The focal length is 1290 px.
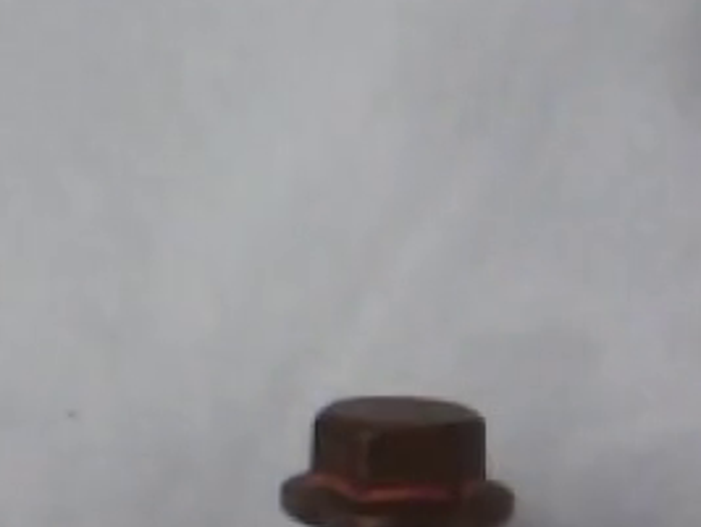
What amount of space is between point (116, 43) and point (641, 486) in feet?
0.245

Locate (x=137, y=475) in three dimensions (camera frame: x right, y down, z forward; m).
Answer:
(-0.023, 0.023, 0.142)

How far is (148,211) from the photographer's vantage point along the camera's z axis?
0.142 m

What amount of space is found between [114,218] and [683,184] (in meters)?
0.062

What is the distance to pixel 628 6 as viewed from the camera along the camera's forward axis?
0.139 m

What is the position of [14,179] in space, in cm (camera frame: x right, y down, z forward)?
(-3.6, -0.9, 14.2)

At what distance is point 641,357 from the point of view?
14.0 cm

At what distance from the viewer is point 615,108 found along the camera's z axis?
0.140 metres

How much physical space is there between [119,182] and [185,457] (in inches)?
1.22

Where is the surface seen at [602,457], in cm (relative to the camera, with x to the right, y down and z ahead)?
(2.8, 2.1, 14.0)

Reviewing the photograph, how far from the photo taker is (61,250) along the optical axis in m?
0.142

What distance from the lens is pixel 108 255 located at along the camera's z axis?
0.465ft

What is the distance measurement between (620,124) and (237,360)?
0.049 m

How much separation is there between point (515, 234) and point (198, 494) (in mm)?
45

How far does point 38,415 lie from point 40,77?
1.45 inches

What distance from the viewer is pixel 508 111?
140 mm

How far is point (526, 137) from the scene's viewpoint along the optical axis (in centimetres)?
14.0

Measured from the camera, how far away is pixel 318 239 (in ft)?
0.462
